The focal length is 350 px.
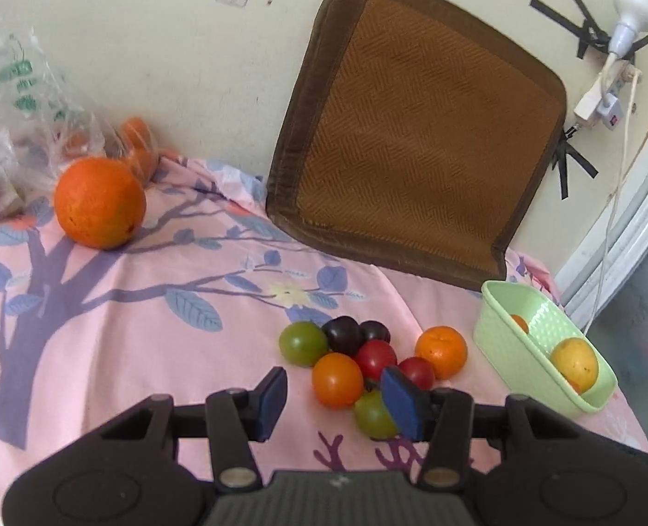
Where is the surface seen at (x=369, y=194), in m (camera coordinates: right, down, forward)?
(0.056, -0.087, 0.424)

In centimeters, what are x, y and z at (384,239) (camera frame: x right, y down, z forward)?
(7.3, -2.9, 41.2)

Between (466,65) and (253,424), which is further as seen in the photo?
(466,65)

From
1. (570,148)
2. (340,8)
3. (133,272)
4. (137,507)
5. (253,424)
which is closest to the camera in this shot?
(137,507)

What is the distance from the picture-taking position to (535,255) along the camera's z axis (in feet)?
1.92

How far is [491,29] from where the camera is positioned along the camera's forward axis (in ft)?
1.03

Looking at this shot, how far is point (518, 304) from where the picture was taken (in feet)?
1.21

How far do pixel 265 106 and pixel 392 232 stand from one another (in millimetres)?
221

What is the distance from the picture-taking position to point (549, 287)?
1.834 feet

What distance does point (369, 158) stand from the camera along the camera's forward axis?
1.293 ft

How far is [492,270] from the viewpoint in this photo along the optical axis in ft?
1.58

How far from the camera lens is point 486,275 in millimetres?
459

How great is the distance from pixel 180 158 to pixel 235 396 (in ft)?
1.05

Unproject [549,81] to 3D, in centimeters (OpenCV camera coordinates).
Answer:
(30.8, -26.4, 35.6)

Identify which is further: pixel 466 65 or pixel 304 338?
pixel 466 65

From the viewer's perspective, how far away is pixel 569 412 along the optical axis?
0.21 metres

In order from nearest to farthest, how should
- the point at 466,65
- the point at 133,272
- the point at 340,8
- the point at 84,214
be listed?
the point at 84,214
the point at 133,272
the point at 340,8
the point at 466,65

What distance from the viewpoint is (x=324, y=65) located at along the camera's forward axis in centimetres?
32.4

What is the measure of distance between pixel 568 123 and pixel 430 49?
282 millimetres

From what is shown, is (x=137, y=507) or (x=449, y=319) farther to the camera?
(x=449, y=319)

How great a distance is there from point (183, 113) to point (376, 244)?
0.27 m

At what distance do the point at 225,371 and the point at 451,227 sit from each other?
39.8 cm

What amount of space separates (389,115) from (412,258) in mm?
174
